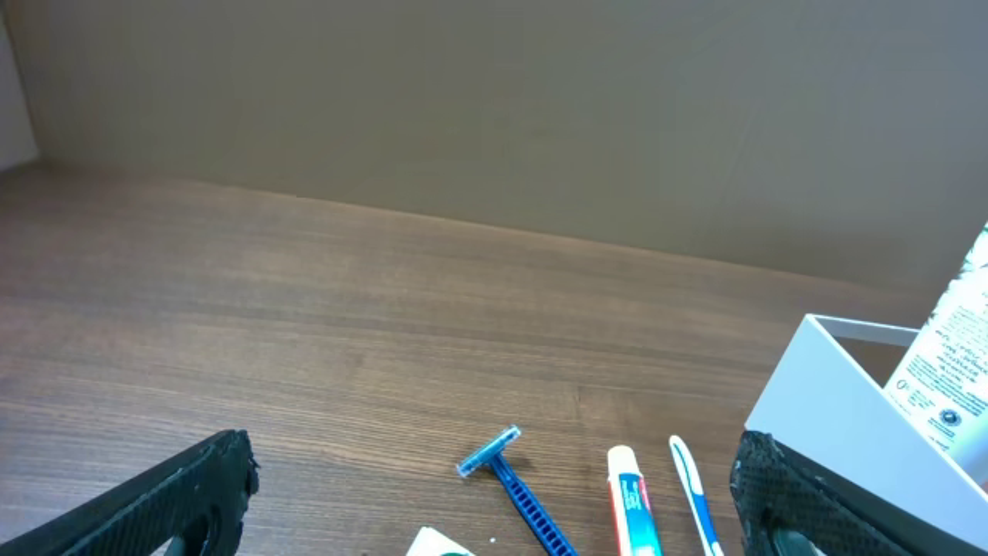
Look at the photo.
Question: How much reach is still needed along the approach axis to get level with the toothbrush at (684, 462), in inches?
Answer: around 6.4 in

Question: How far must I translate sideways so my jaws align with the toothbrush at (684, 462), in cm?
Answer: 12.0 cm to the right

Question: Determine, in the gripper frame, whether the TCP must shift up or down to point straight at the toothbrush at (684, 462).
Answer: down

